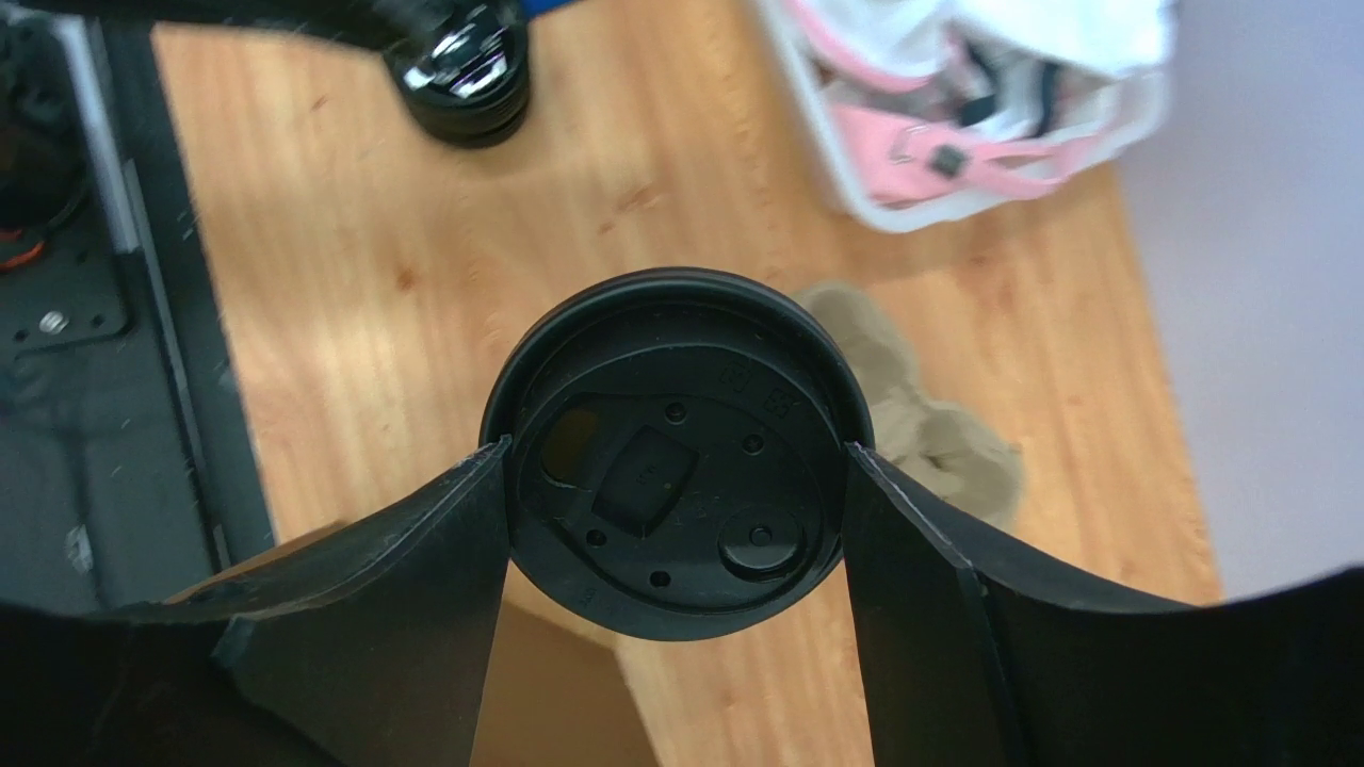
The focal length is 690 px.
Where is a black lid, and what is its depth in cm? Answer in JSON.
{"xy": [672, 456], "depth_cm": 14.1}
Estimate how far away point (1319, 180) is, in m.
0.45
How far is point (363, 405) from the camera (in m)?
0.46
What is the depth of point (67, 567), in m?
0.41
